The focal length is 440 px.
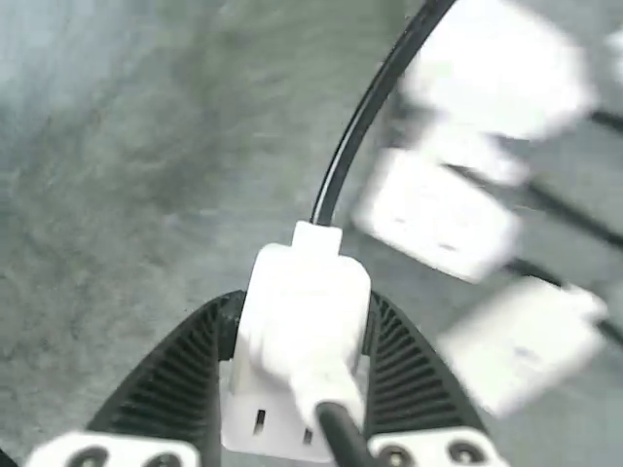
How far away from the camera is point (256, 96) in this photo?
0.158 meters

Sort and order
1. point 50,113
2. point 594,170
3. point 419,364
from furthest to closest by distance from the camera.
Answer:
1. point 594,170
2. point 50,113
3. point 419,364

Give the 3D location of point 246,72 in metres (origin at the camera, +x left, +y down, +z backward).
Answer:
(0.021, -0.056, -0.156)

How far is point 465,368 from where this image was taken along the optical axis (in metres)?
0.171

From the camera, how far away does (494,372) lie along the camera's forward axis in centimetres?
17.1

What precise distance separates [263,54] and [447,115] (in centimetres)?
6.7

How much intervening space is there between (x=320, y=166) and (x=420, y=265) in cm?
5.7

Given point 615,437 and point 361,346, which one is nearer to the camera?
point 361,346

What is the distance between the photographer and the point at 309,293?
0.376 ft

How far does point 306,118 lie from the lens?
16.3cm

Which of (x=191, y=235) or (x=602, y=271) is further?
(x=602, y=271)

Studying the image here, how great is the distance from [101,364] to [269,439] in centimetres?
9.2

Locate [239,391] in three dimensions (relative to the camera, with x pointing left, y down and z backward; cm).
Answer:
(1.7, 4.1, -11.2)

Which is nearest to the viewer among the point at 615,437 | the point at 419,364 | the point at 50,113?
the point at 419,364

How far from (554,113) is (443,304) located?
83 mm

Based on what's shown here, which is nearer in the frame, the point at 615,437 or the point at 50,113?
the point at 50,113

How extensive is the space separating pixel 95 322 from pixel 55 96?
0.261ft

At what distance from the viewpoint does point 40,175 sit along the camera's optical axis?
14.9 cm

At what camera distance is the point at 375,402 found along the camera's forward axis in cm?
8.8

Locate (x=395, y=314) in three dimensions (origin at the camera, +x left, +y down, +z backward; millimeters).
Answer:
(-23, 22, -117)

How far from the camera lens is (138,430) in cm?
7.9

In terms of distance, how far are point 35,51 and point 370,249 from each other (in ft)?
0.442

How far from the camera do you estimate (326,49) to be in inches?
6.30
